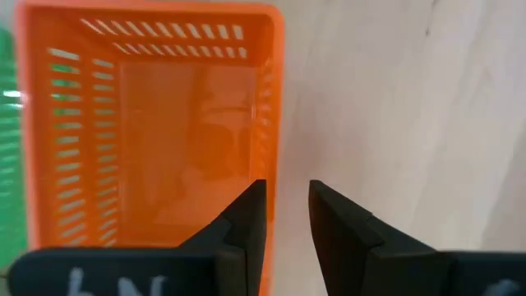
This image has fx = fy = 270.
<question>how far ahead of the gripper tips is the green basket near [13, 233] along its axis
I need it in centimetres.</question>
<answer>4.3 cm.</answer>
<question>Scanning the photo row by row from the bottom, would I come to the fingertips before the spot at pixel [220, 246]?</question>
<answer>No.</answer>
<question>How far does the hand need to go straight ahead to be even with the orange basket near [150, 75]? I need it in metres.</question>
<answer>0.070 m.</answer>
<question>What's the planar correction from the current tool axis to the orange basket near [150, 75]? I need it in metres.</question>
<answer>0.078 m to the left; 0.040 m up.</answer>
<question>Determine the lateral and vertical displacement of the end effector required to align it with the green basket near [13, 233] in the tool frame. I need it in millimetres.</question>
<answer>170 mm to the left; 55 mm down.</answer>
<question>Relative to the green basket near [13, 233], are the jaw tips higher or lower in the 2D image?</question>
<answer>Higher.</answer>
